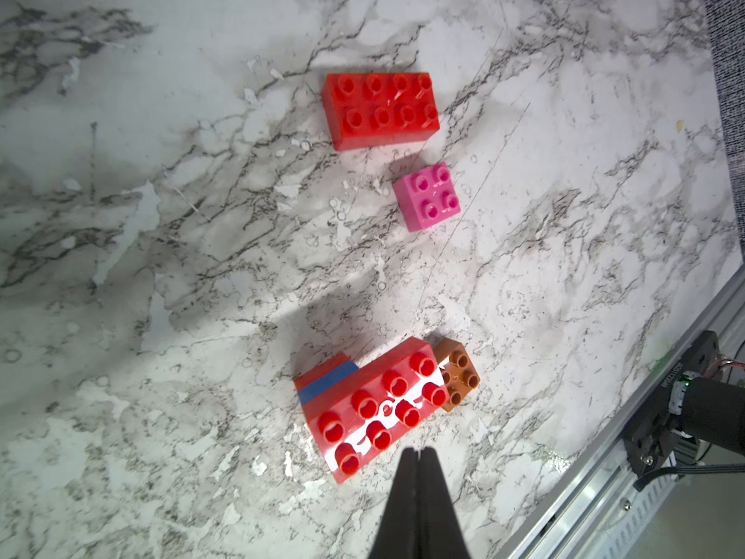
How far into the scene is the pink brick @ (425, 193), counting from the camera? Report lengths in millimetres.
184 mm

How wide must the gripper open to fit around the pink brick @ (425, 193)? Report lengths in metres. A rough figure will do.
0.03 m

